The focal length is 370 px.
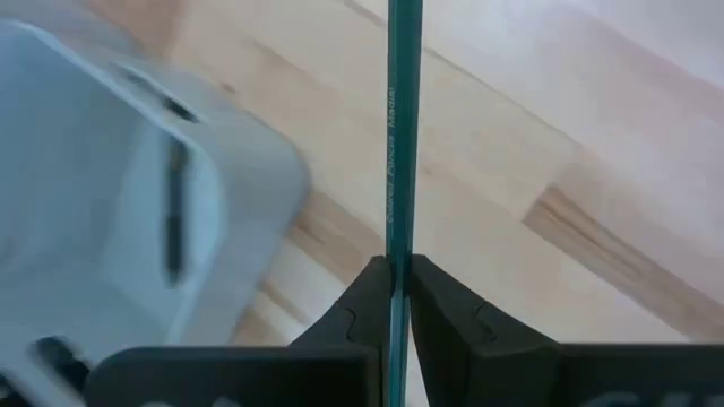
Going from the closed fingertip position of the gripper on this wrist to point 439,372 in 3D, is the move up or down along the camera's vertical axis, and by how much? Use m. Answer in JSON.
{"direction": "down", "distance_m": 0.018}

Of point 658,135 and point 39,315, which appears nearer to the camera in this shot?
point 658,135

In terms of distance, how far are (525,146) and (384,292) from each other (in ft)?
0.409

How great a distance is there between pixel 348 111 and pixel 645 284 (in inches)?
6.49

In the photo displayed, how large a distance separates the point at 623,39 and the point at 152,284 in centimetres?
32.5

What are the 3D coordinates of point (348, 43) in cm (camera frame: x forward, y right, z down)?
(19.2, -0.7, -8.5)

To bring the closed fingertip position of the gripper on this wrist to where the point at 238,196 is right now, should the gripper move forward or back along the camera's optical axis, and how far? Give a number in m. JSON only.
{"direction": "forward", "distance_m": 0.039}

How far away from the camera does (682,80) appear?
0.147m

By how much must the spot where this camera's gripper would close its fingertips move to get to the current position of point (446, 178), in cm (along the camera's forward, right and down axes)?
(7.9, 3.2, -3.3)

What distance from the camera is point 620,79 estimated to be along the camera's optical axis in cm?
15.4

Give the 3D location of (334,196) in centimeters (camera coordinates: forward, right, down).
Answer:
(21.2, -1.6, -0.6)

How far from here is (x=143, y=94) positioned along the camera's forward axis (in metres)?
0.152

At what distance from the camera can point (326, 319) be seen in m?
0.068

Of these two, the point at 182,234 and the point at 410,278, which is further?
the point at 182,234

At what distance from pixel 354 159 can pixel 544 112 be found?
0.096 m

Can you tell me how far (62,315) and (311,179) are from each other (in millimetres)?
204

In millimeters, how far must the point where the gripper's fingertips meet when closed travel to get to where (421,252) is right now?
94

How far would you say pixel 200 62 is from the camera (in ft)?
0.746

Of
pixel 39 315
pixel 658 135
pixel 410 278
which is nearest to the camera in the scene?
pixel 410 278

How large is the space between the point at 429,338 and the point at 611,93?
0.140m

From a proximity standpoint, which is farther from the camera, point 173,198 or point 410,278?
point 173,198

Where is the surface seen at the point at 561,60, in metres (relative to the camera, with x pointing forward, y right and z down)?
(0.160, 0.087, -0.064)

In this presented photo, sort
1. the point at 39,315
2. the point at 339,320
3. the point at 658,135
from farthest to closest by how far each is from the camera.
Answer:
the point at 39,315 > the point at 658,135 > the point at 339,320

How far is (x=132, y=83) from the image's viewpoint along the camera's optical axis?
6.13 inches

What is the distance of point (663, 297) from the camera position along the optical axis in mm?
164

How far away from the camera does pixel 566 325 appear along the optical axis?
0.592 ft

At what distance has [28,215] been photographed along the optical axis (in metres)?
0.214
